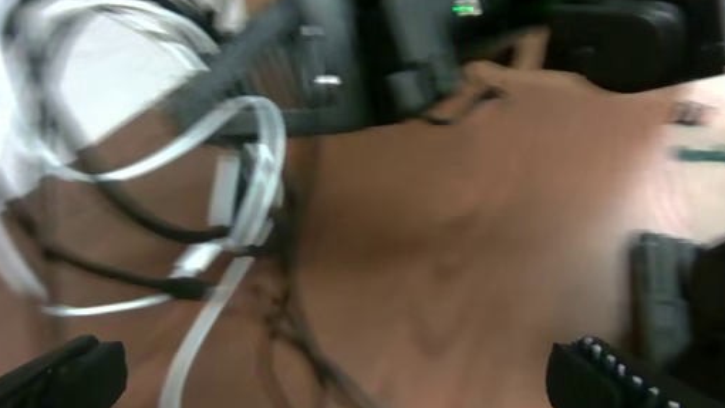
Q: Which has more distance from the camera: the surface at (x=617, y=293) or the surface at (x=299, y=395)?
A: The surface at (x=617, y=293).
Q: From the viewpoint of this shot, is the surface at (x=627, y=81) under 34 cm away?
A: Yes.
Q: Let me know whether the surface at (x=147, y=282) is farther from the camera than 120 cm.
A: No.
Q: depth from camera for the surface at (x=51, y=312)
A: Approximately 45.2 cm.
